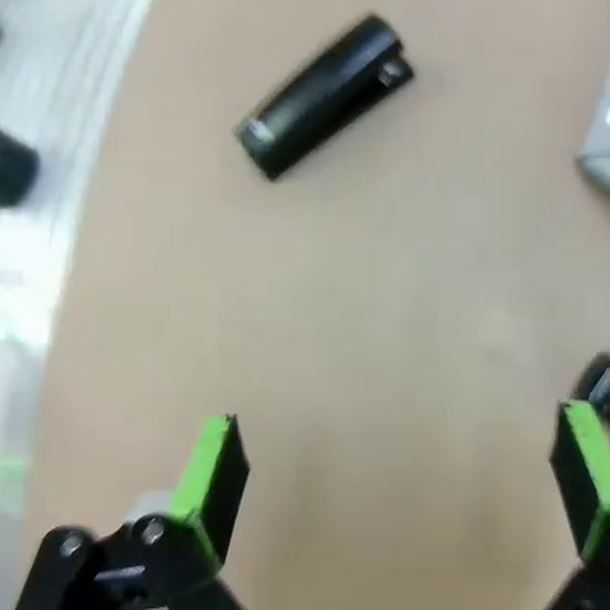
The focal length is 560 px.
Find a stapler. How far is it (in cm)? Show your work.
Pixel: (362, 67)
Edges: (247, 152), (398, 41)
Apparent size = √((398 − 247)² + (152 − 41)²) = 187 px
Physical size ≈ 11.1 cm
Distance from the camera = focal length × physical size ÷ apparent size = 560 × 11.1 ÷ 187 = 33.2 cm
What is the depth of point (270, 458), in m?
0.311
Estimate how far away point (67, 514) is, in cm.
31.3
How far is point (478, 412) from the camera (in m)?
0.305
